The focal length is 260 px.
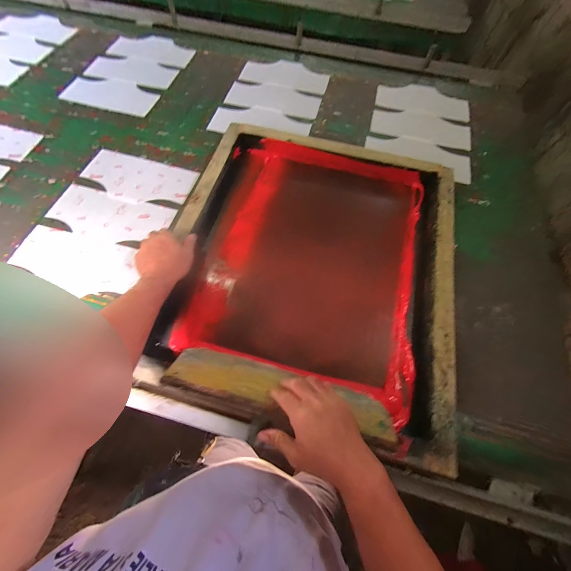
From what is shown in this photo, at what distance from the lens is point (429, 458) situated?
1.380 ft

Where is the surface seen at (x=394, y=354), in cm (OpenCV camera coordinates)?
(22.1, 13.9, 52.8)

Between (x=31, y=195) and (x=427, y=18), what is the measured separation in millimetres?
1755

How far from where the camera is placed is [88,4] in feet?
3.88

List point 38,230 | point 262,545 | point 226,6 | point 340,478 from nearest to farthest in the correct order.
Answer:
1. point 262,545
2. point 340,478
3. point 38,230
4. point 226,6

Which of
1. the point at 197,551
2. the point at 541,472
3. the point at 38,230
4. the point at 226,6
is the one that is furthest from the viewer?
the point at 226,6

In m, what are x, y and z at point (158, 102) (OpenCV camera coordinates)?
(-0.425, -0.614, 0.872)

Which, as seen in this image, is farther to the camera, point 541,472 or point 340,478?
point 541,472

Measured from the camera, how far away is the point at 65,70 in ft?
3.05

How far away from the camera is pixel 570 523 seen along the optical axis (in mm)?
413

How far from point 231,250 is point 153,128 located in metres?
0.53

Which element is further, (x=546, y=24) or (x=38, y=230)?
(x=546, y=24)

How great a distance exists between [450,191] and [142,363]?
0.82m

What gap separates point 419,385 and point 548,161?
5.911ft

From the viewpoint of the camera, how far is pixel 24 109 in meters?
0.83

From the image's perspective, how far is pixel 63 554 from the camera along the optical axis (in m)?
0.22

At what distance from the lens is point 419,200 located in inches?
27.52

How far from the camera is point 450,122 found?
0.87m

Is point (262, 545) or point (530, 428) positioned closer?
point (262, 545)

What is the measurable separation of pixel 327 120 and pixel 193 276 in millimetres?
672

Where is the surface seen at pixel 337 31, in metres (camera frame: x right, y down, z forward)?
(0.253, -1.233, 1.260)

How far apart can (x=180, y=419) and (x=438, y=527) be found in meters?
1.42

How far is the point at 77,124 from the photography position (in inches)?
31.14
